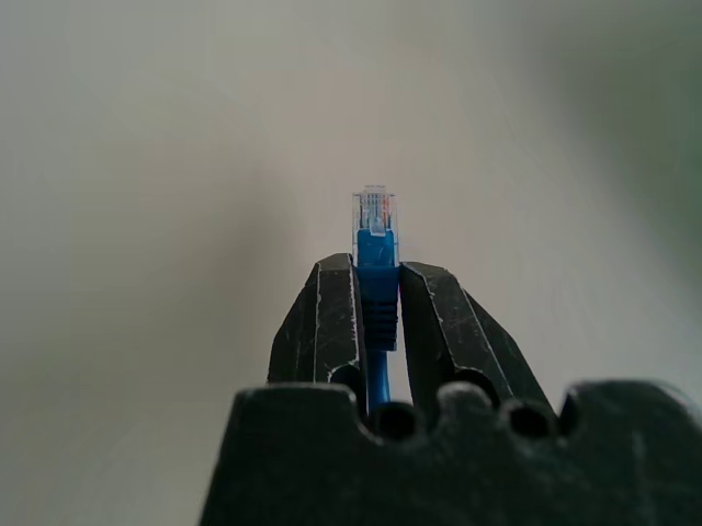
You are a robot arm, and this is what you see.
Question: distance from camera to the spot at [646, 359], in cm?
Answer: Maybe 14.2 centimeters.

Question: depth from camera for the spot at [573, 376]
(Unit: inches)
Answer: Approximately 5.4 inches.

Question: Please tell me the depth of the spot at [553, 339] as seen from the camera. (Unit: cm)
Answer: Somewhere near 14.0 centimeters.

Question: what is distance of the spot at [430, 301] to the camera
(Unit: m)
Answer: It's roughly 0.076 meters from the lens.

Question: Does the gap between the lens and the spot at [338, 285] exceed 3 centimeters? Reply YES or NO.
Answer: YES

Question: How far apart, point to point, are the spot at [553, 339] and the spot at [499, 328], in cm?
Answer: About 8.1 centimeters, straight-line.

